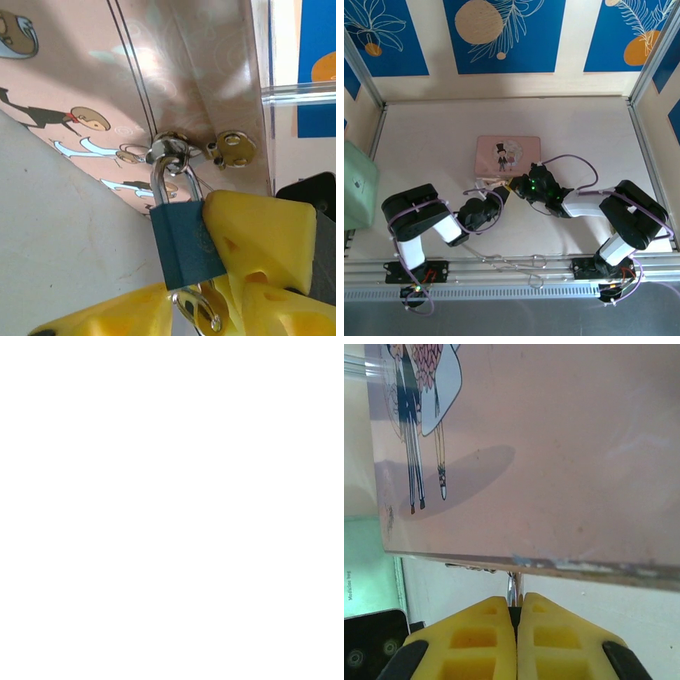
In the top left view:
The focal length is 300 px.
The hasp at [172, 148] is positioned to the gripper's left.
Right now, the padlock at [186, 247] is 2 centimetres from the gripper tips.
